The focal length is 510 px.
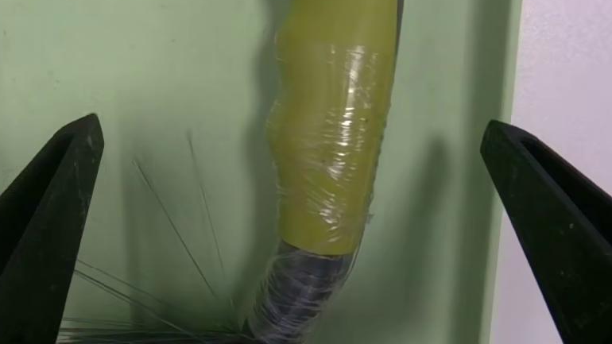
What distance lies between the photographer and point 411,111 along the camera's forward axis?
14.7cm

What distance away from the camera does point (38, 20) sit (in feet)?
0.441

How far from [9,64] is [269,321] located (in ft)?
0.333

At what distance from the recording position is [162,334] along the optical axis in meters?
0.162

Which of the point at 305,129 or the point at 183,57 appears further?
the point at 183,57

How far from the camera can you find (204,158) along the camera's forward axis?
0.148m

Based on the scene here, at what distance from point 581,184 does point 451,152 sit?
5.1 centimetres

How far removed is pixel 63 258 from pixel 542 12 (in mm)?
135

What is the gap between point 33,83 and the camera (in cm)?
13.9

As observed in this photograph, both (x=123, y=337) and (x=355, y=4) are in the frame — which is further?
(x=123, y=337)

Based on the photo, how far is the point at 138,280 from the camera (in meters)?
0.157

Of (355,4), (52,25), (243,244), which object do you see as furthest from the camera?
(243,244)

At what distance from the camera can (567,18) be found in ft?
0.474

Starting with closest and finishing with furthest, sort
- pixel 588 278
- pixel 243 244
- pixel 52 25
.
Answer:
1. pixel 588 278
2. pixel 52 25
3. pixel 243 244

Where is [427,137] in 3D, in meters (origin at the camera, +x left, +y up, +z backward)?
(-0.034, 0.010, -0.149)

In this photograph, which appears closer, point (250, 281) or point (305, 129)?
point (305, 129)

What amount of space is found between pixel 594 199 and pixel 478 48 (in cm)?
6.0

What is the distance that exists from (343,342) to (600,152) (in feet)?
0.310

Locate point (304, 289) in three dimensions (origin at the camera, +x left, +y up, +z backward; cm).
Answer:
(0.1, -2.8, -12.5)

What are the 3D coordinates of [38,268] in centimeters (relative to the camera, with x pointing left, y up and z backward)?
(4.4, -1.6, -8.1)

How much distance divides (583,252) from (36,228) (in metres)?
0.091

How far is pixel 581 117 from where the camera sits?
0.499 ft

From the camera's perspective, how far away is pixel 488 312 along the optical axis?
0.163 meters
